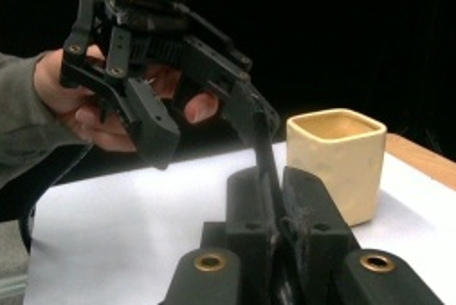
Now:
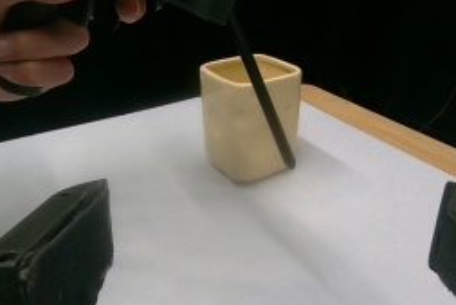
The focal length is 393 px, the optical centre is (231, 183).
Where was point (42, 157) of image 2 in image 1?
[137, 193]
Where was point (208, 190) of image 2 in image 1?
hidden
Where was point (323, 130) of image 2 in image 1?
[406, 184]
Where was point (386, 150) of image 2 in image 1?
out of view
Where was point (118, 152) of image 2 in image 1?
[204, 192]
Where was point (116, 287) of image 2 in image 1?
out of view
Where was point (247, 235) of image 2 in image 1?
hidden
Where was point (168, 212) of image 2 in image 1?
hidden
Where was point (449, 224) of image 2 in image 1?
on the gripper
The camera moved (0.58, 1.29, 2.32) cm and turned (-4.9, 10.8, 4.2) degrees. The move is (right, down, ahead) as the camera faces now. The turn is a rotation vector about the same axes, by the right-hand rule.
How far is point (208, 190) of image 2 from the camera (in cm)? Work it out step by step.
Same point in image 1: hidden, so can't triangulate
Depth ≈ 40.8 cm
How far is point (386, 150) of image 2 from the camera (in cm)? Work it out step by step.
Same point in image 1: out of view, so can't triangulate
Depth ≈ 46.9 cm
